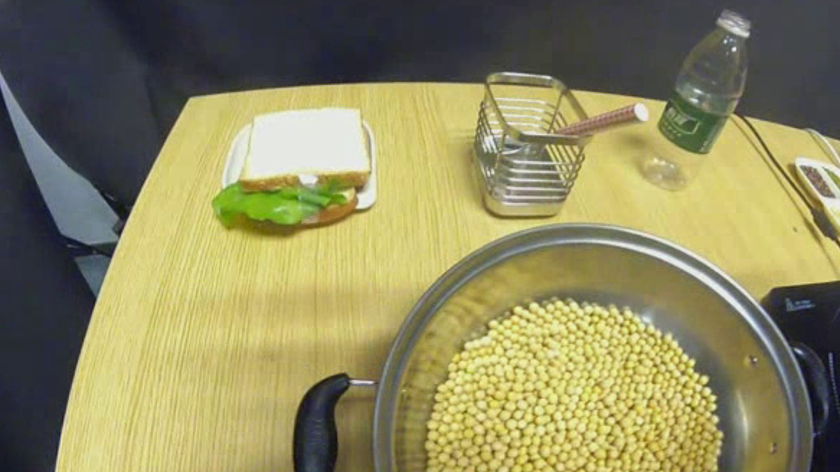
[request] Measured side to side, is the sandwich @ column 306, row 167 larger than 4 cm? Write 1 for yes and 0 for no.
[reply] 1
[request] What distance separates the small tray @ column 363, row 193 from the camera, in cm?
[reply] 36.1 cm
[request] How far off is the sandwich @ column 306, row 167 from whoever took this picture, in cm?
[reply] 33.0 cm
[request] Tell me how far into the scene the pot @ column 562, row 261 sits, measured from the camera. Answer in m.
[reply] 0.271 m
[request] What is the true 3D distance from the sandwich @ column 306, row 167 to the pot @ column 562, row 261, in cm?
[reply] 19.7 cm
